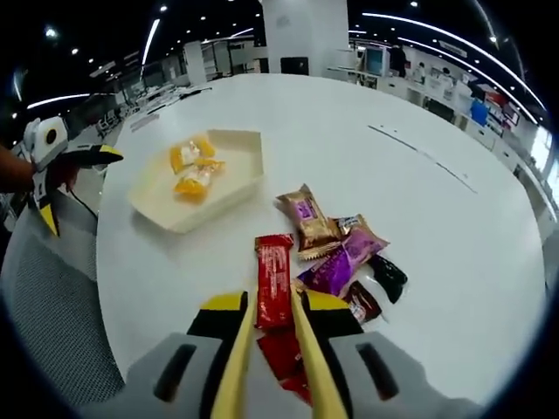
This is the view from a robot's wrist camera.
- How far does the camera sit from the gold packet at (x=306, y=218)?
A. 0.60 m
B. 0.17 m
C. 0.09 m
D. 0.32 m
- B
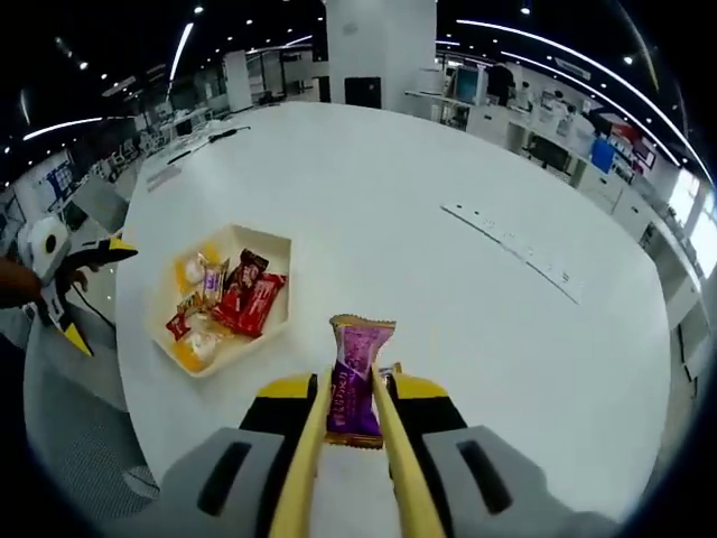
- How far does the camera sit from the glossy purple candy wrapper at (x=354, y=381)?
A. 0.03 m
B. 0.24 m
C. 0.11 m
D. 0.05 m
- C
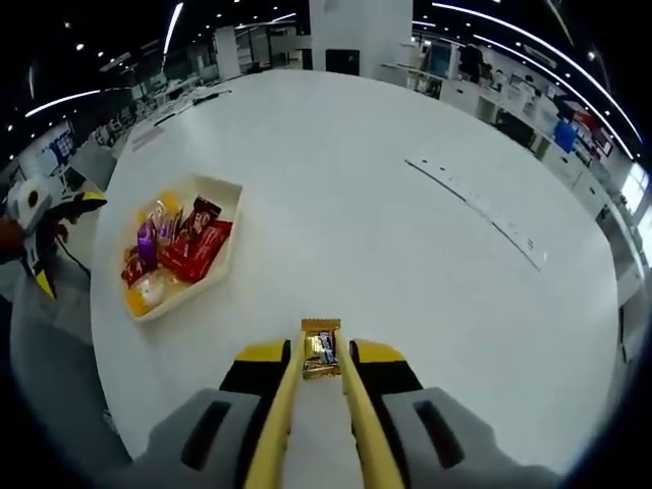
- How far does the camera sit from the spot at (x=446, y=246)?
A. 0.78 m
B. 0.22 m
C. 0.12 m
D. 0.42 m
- B
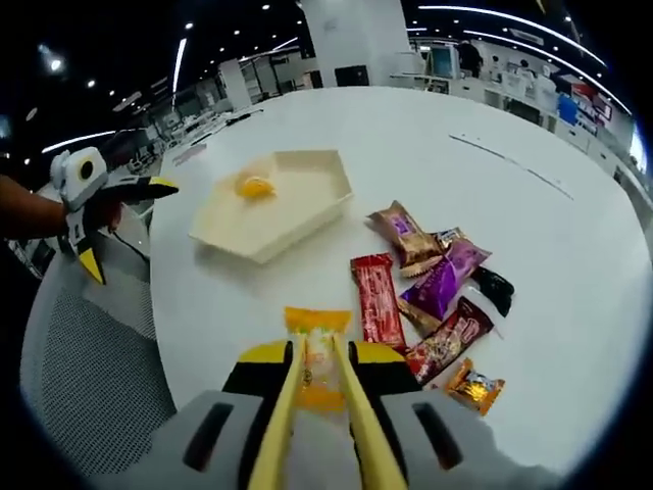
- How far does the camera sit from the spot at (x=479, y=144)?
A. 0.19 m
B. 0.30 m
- B
